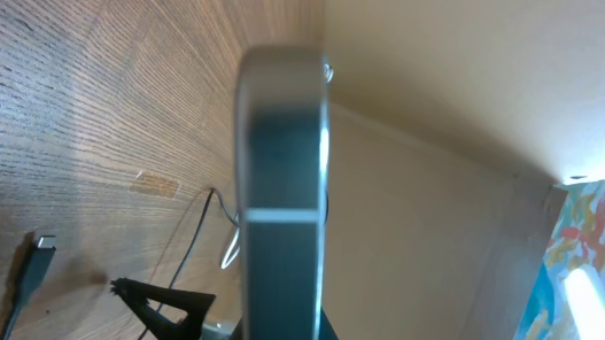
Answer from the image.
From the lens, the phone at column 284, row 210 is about 5.3 cm away.
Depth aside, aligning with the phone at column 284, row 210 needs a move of 0.1 cm to the right and 4.6 cm up.
